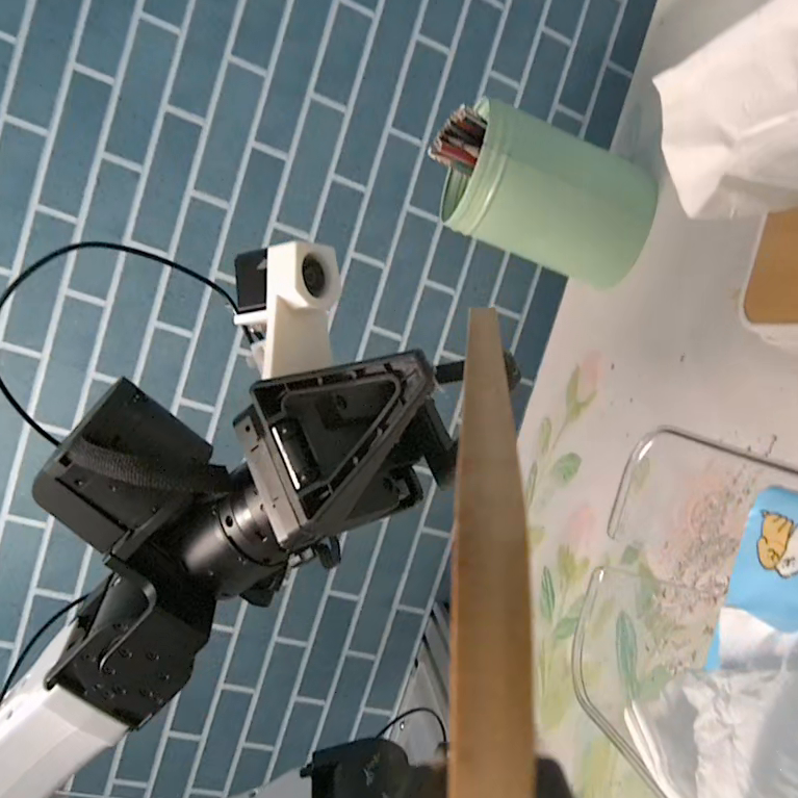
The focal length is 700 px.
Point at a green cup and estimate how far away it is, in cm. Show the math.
Pixel: (551, 199)
Opposite edges: (477, 165), (646, 236)
Size in pixels = √((646 − 477)² + (236 − 165)²) = 183 px
True size ≈ 15.3 cm
Depth = focal length × true size / size in pixels = 700 × 15.3 / 183 = 58.5 cm
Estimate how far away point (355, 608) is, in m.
0.79
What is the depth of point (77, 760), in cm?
40.3
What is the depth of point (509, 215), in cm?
55.8
